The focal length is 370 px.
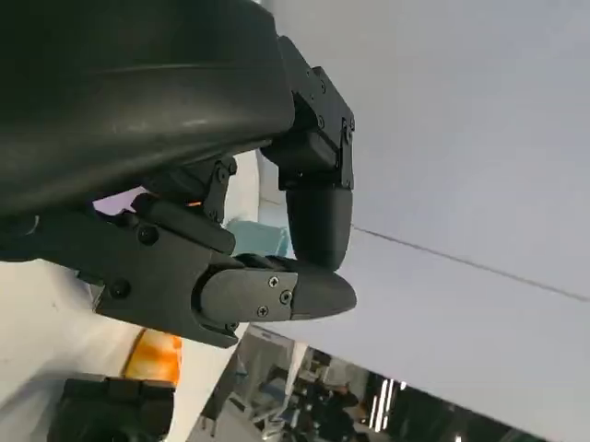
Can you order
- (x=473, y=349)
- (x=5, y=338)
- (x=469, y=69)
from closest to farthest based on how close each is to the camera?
(x=5, y=338)
(x=469, y=69)
(x=473, y=349)

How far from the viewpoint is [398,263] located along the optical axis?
577mm

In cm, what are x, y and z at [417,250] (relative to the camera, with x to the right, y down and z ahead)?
(17.8, 4.2, 55.2)

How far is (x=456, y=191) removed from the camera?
19.30 inches

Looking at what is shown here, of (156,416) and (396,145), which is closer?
(156,416)

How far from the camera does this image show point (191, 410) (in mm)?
670

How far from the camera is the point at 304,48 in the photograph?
0.498 m

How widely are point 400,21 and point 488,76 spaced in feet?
0.403

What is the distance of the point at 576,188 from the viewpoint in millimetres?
425

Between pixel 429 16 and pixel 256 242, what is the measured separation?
14.72 inches

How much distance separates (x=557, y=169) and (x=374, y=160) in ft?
0.729

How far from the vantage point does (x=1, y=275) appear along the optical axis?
237 mm

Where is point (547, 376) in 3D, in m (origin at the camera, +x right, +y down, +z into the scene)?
(0.378, 0.237, 0.549)

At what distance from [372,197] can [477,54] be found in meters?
0.227

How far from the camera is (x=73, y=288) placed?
0.300 metres

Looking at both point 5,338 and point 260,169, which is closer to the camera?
point 5,338

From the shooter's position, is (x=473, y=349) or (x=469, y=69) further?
(x=473, y=349)

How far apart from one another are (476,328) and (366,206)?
258 millimetres

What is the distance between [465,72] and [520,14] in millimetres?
74

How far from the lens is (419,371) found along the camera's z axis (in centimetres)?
65.0

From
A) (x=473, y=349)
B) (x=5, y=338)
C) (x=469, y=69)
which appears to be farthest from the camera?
(x=473, y=349)

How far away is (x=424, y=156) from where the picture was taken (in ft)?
1.605

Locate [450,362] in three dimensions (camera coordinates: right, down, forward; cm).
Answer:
(25.5, 23.9, 61.3)
